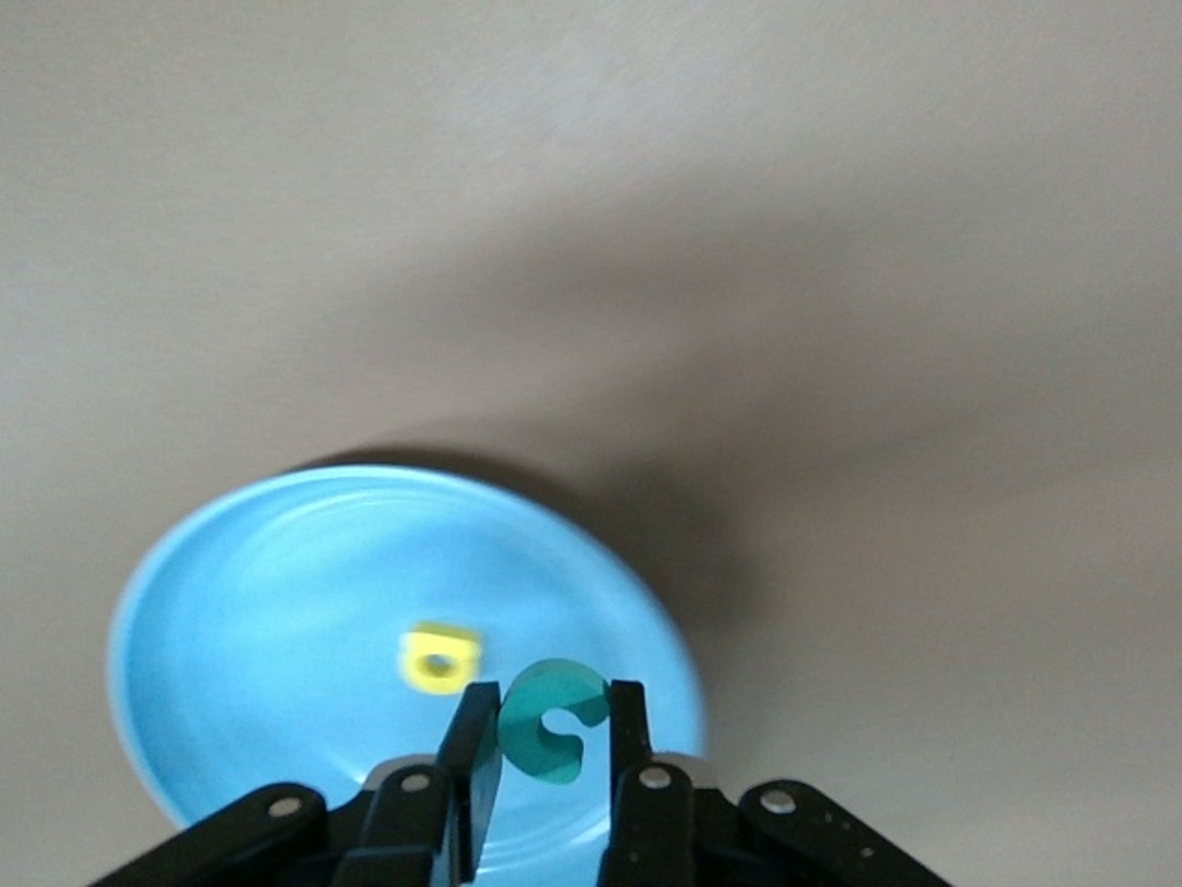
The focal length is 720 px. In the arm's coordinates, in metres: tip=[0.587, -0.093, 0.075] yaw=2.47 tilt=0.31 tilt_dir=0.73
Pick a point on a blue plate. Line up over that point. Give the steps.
Blue plate: at (279, 631)
Where the gripper would land: (551, 722)
Offset right in the picture ≈ -0.105 m
Offset up in the picture ≈ -0.031 m (as if seen from straight overhead; perspective puts the point's pixel above the landing spot)
Picture right, in the arm's axes = (cos(yaw), sin(yaw)) = (cos(2.47), sin(2.47)) = (-0.783, 0.622)
Picture up, in the arm's axes = (-sin(yaw), cos(yaw)) = (-0.622, -0.783)
Move = offset right * picture right + offset up * picture up = -0.105 * (-0.783, 0.622) + (-0.031) * (-0.622, -0.783) = (0.101, -0.041) m
Goal = tip + move = (0.587, -0.093) + (0.101, -0.041) = (0.688, -0.134) m
Length of the move = sqrt(0.101^2 + (-0.041)^2) = 0.109 m
Lined up before moving (within 0.02 m)? 0.109 >= 0.02, so no
